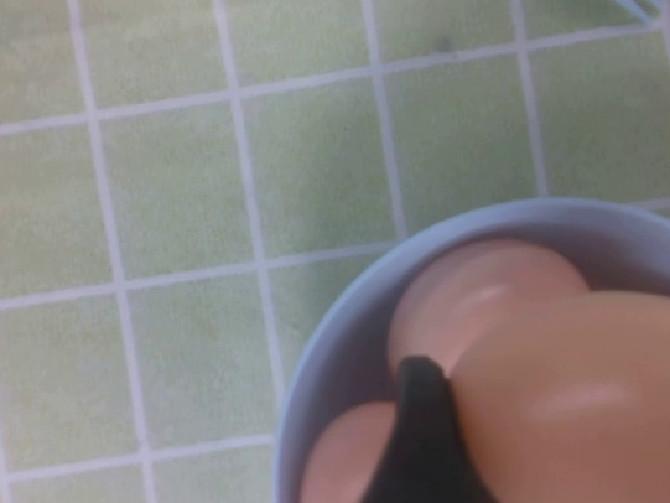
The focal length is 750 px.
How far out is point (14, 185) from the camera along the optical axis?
0.216 m

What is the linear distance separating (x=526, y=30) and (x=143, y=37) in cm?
10.9

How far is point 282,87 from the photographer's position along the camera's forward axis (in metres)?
0.216

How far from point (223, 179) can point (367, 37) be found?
58 mm

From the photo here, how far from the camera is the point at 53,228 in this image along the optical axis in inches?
8.48

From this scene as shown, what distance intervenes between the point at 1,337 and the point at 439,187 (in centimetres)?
13.2

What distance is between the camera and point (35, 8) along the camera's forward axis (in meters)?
0.218

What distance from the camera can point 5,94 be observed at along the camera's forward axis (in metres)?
0.217

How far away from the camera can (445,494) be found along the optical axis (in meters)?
0.075

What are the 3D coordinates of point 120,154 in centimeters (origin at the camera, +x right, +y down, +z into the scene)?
(-6.2, -2.8, 21.6)

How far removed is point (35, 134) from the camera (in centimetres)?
21.6

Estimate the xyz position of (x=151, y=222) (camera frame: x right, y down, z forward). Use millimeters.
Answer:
(-53, -8, 215)

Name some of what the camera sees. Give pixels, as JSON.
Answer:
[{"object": "glossy egg", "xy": [603, 399]}]

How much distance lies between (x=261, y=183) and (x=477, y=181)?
0.202 ft

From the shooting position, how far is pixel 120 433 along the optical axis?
21.3 cm
